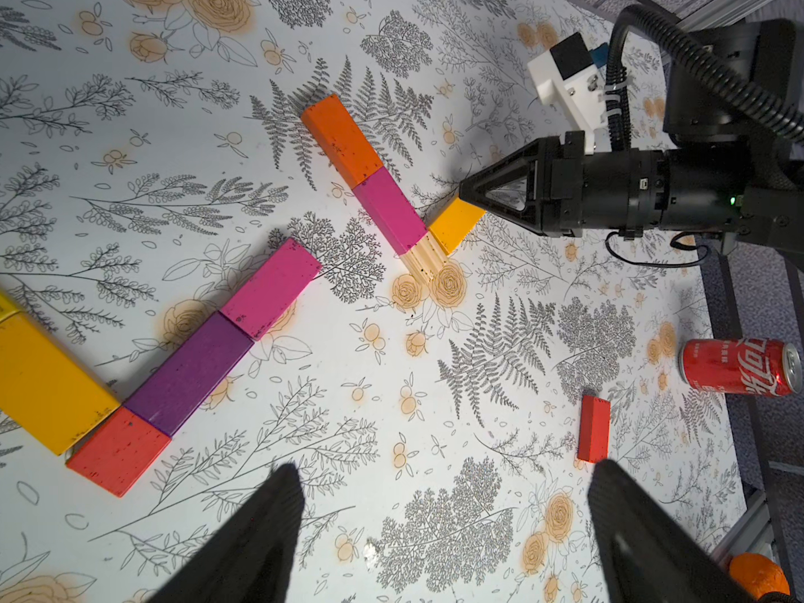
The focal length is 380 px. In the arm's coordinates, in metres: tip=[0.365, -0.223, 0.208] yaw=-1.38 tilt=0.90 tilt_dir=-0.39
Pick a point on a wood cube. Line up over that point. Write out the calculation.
Wood cube: at (423, 264)
Where the gripper would land: (277, 409)
Error right in the picture ≈ 0.096 m
Error up in the picture ≈ 0.100 m
Picture right, in the arm's axes = (cos(yaw), sin(yaw)) = (cos(-1.38), sin(-1.38)) = (0.190, -0.982)
Picture up, in the arm's axes = (-sin(yaw), cos(yaw)) = (0.982, 0.190)
Move = error right × picture right + error up × picture up = 0.096 × (0.190, -0.982) + 0.100 × (0.982, 0.190) = (0.116, -0.075) m
Goal = tip + move = (0.365, -0.223) + (0.116, -0.075) = (0.481, -0.298) m
Length of the move = √(0.116² + (-0.075)²) = 0.138 m
Lined up to begin with (within 0.02 m)? 0.138 ≥ 0.02, so no
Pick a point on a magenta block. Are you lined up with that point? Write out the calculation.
Magenta block: at (390, 213)
Where the gripper would land: (277, 409)
Error right in the picture ≈ 0.064 m
Error up in the picture ≈ 0.133 m
Picture right, in the arm's axes = (cos(yaw), sin(yaw)) = (cos(-1.38), sin(-1.38)) = (0.190, -0.982)
Picture up, in the arm's axes = (-sin(yaw), cos(yaw)) = (0.982, 0.190)
Move = error right × picture right + error up × picture up = 0.064 × (0.190, -0.982) + 0.133 × (0.982, 0.190) = (0.143, -0.038) m
Goal = tip + move = (0.365, -0.223) + (0.143, -0.038) = (0.508, -0.261) m
Length of the move = √(0.143² + (-0.038)²) = 0.148 m
Lined up (within 0.02 m)? 0.148 ≥ 0.02, so no
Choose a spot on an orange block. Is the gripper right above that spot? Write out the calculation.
Orange block: at (344, 140)
Where the gripper would land: (277, 409)
Error right in the picture ≈ 0.024 m
Error up in the picture ≈ 0.178 m
Picture right, in the arm's axes = (cos(yaw), sin(yaw)) = (cos(-1.38), sin(-1.38)) = (0.190, -0.982)
Picture up, in the arm's axes = (-sin(yaw), cos(yaw)) = (0.982, 0.190)
Move = error right × picture right + error up × picture up = 0.024 × (0.190, -0.982) + 0.178 × (0.982, 0.190) = (0.179, 0.010) m
Goal = tip + move = (0.365, -0.223) + (0.179, 0.010) = (0.544, -0.213) m
Length of the move = √(0.179² + 0.010²) = 0.179 m
Lined up (within 0.02 m)? 0.179 ≥ 0.02, so no
